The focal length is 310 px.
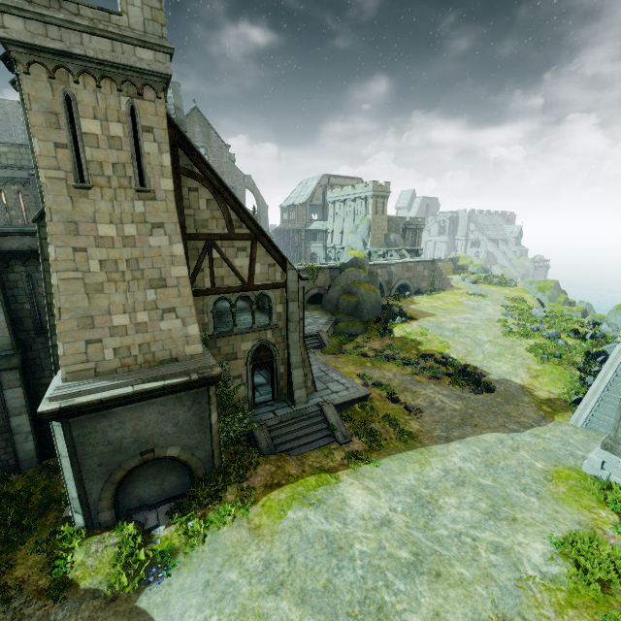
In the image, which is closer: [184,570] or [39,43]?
[39,43]

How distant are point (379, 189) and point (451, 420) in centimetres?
4386

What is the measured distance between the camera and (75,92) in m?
8.78

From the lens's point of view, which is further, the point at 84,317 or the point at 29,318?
the point at 29,318

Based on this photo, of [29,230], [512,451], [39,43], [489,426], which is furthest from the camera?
[489,426]

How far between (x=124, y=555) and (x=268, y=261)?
473 inches

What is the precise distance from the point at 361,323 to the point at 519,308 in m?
20.4

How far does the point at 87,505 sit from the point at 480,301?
4346 cm

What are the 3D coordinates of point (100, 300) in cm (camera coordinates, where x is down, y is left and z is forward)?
(-33, 673, 995)

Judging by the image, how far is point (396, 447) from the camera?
15.2 meters

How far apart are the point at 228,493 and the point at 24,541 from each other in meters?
6.46

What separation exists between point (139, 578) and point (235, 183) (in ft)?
208

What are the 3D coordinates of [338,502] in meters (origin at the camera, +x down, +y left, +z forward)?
(7.23, -1.04, 11.72)

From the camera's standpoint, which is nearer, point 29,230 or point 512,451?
point 29,230

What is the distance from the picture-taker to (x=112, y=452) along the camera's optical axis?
416 inches

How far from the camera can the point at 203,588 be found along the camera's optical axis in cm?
904

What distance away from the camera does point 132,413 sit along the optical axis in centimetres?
1062

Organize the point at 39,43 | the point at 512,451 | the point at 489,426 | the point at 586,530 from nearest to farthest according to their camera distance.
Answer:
the point at 39,43, the point at 586,530, the point at 512,451, the point at 489,426

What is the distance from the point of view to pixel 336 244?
203 ft

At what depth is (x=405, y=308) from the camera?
1471 inches

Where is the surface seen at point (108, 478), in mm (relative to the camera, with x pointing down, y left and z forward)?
(5778, 6943, 10656)

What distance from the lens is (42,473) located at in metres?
12.2

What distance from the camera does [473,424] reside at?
17.0 metres
